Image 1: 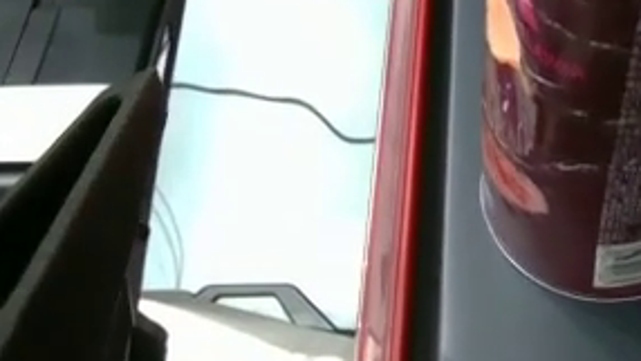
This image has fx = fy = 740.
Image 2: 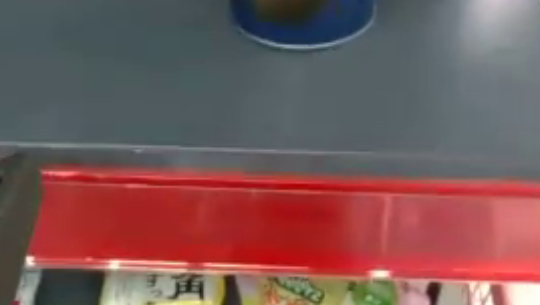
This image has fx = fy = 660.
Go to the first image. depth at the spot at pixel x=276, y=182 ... 1.37 metres
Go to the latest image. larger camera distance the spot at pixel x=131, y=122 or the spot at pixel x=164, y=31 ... the spot at pixel x=164, y=31
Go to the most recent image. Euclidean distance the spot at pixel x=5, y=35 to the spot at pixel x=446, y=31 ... 0.21 metres
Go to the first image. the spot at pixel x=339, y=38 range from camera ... 1.46 metres
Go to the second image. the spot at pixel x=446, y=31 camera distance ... 0.32 metres
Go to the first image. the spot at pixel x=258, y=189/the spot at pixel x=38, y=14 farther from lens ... the spot at pixel x=258, y=189
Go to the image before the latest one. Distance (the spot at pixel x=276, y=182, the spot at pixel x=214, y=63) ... 0.34 metres
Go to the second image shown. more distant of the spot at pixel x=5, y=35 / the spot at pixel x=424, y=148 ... the spot at pixel x=5, y=35
